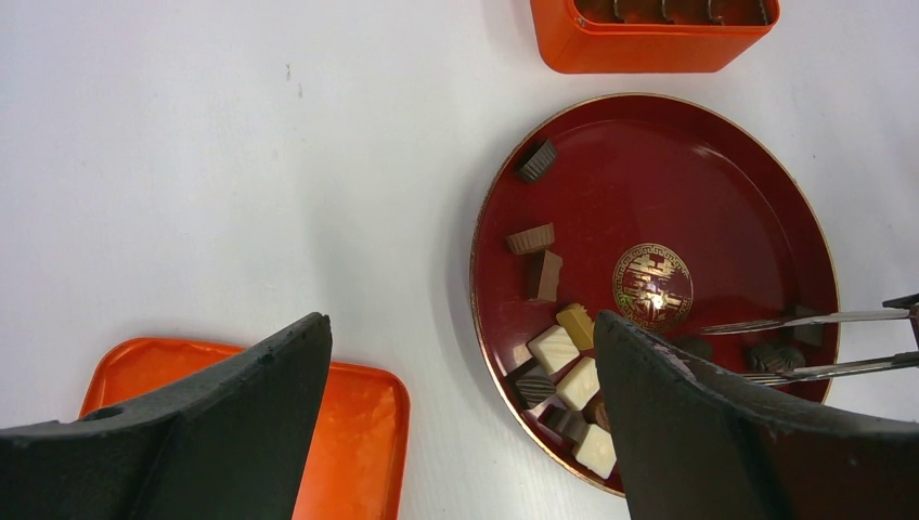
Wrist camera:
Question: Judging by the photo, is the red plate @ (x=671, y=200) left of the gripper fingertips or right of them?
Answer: Right.

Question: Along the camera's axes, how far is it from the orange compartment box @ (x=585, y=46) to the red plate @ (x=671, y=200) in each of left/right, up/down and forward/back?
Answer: Right by 7.7 cm, down by 11.2 cm, forward by 3.0 cm.

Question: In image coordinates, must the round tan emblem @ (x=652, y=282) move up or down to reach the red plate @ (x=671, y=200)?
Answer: Up.

